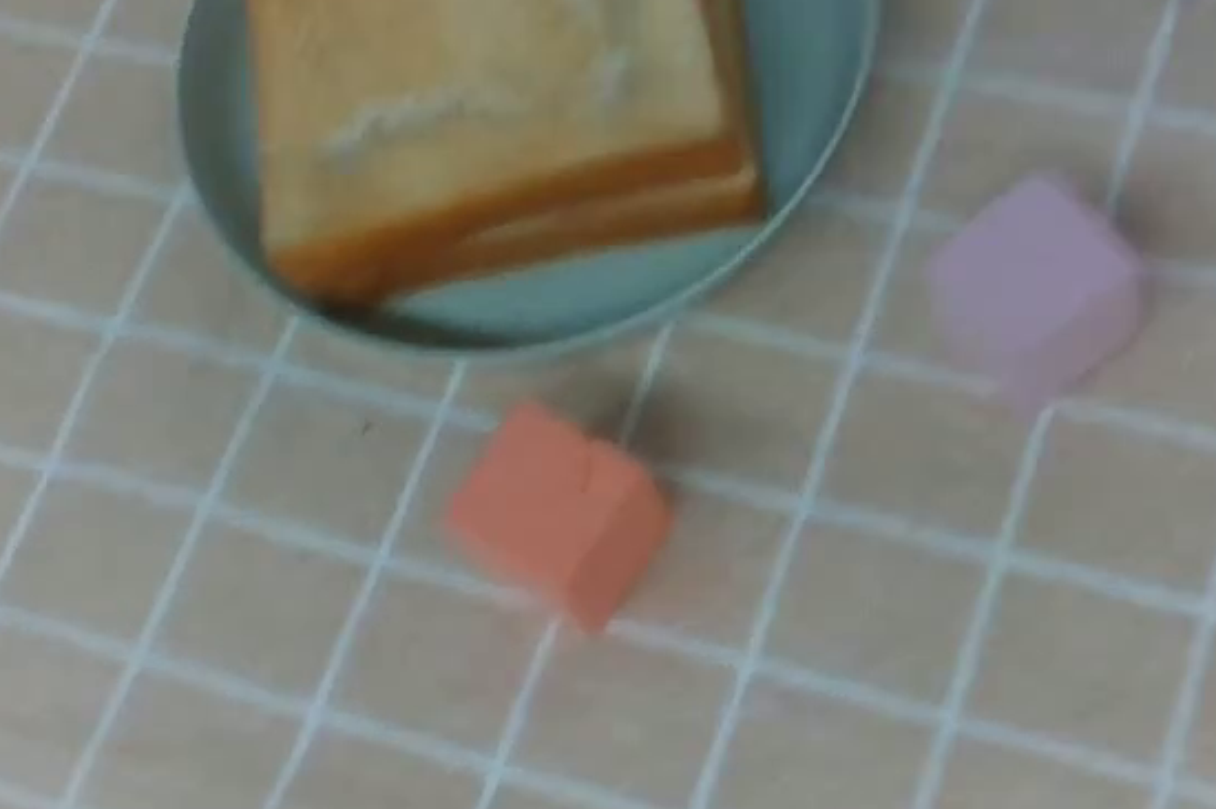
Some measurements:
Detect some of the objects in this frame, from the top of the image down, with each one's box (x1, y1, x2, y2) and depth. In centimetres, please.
purple cube: [929, 175, 1143, 413], 44.6 cm
orange cube: [444, 402, 672, 632], 44.8 cm

